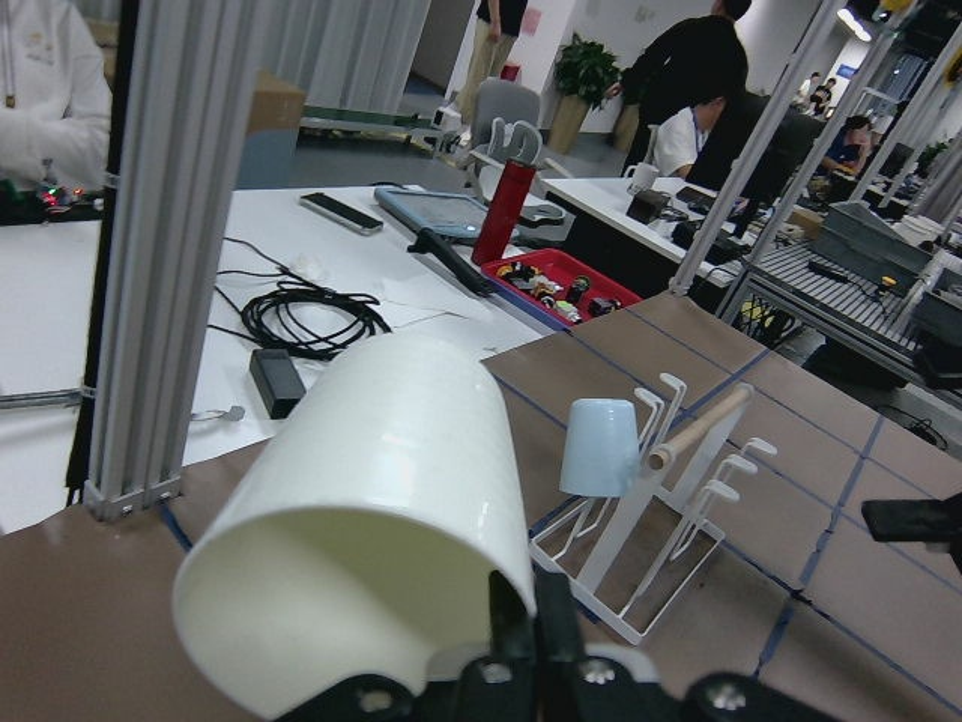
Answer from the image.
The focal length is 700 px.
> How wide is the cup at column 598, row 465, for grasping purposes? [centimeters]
I'd put it at 5.9cm.
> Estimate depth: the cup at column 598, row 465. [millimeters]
I'd say 565mm.
